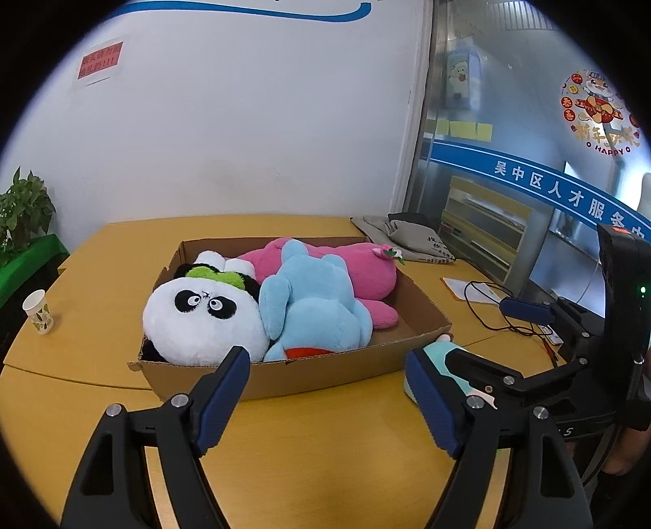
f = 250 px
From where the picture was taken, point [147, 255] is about 57 cm away.
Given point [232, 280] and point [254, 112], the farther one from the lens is point [254, 112].
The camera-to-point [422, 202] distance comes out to 111 cm.
